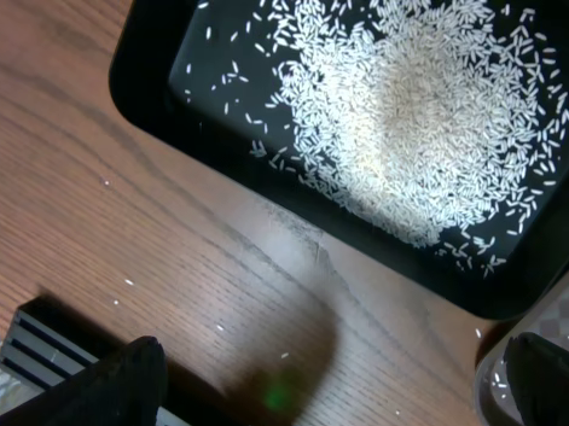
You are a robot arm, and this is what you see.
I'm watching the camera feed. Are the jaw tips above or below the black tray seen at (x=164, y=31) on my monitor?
Below
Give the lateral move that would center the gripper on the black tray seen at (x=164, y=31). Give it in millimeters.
left 101
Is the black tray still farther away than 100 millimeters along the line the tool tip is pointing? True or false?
True
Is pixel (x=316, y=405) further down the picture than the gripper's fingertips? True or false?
True
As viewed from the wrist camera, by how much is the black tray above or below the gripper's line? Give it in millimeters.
up 70
